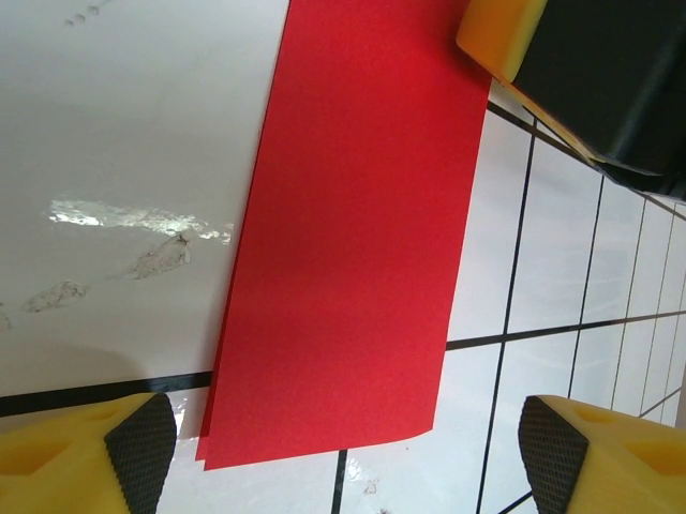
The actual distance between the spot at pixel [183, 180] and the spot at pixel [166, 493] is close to 0.076 m.
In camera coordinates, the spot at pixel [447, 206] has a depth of 0.162 m.
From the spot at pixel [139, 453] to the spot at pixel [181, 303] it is 0.033 m.
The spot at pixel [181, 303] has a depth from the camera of 0.099 m.
